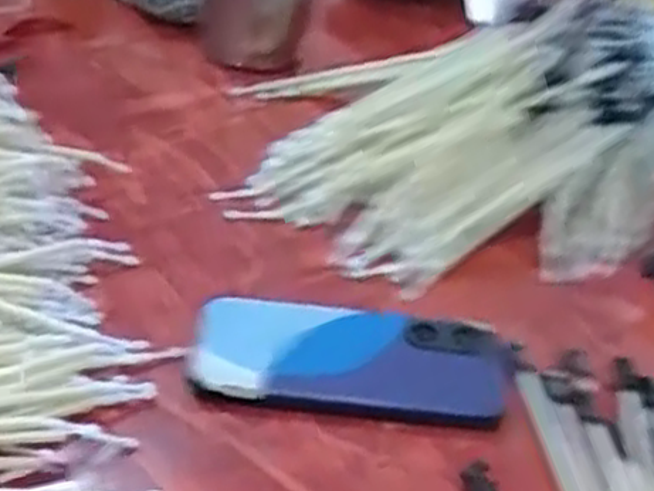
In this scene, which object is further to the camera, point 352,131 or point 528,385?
point 352,131

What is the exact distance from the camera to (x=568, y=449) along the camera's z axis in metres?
0.494

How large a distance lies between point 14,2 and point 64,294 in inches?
16.08

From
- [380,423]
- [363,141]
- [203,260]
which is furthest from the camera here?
[363,141]

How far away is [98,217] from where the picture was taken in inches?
24.73

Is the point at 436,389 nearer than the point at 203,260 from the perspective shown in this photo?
Yes

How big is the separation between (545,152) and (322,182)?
0.488 ft

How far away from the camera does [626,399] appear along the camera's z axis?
0.527 metres

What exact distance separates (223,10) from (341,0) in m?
0.181

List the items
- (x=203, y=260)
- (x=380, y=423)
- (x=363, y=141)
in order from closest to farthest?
(x=380, y=423) → (x=203, y=260) → (x=363, y=141)

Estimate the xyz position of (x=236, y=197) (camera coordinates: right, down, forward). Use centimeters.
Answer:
(-6.2, -3.2, 67.1)

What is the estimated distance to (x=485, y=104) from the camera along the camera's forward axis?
689 mm

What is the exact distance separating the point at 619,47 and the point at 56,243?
424mm

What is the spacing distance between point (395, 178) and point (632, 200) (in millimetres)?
176

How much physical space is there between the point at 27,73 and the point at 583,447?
1.900 ft

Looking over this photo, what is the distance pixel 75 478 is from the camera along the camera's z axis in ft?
1.484

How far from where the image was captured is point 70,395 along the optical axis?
47.9 centimetres

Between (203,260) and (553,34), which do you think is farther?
(553,34)

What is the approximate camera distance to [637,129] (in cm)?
69.5

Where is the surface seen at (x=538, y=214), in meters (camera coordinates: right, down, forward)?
(0.137, -0.019, 0.656)

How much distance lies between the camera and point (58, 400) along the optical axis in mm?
474

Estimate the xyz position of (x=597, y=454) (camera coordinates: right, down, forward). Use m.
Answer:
(0.134, 0.104, 0.492)

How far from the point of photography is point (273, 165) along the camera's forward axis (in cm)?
69.5
